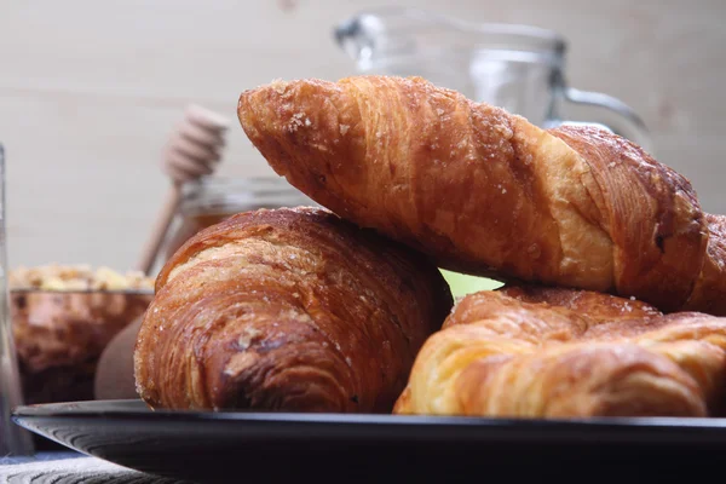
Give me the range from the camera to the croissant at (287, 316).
It's roughly 399 mm from the lens.
